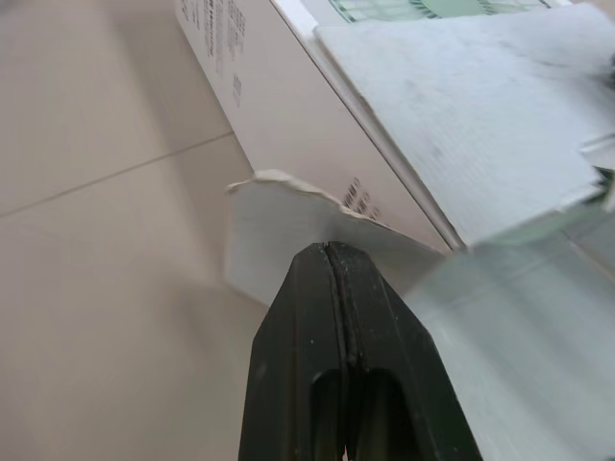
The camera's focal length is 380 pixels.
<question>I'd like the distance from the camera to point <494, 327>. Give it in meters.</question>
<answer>0.164 meters</answer>
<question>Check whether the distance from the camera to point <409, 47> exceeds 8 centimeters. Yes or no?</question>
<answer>yes</answer>
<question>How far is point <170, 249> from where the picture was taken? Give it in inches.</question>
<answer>6.3 inches</answer>
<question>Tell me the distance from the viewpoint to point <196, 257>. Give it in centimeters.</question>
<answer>16.0 centimeters</answer>
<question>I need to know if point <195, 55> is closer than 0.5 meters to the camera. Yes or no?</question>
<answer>yes</answer>
